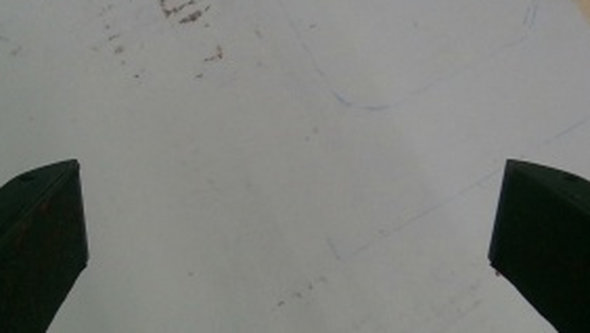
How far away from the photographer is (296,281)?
11.12 inches

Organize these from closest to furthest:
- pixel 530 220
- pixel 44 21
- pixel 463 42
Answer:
pixel 530 220
pixel 44 21
pixel 463 42

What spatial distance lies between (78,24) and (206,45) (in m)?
0.09

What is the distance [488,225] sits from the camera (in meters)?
0.31

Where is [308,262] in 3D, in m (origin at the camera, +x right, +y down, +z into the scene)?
(0.008, 0.059, 0.286)

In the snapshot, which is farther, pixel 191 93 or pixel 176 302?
pixel 191 93

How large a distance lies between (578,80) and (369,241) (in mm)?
198

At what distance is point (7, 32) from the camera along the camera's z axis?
28.3 centimetres

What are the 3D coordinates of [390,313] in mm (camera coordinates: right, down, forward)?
(57, 89, 288)

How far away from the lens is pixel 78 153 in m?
0.28

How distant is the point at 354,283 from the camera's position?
0.29 meters

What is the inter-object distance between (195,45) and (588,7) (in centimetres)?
31.5

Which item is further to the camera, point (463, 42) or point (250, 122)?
point (463, 42)

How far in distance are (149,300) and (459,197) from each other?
8.18 inches

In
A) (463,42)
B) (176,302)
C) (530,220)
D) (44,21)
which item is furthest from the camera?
(463,42)

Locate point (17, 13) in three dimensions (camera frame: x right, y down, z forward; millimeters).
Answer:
(-189, -104, 287)

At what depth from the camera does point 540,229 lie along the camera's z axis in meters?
0.09

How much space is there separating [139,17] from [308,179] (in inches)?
6.30

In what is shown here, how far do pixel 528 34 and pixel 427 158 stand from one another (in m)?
0.13

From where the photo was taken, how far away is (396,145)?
0.31 m

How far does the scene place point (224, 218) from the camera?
0.28 meters

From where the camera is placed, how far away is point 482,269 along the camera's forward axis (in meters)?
0.30
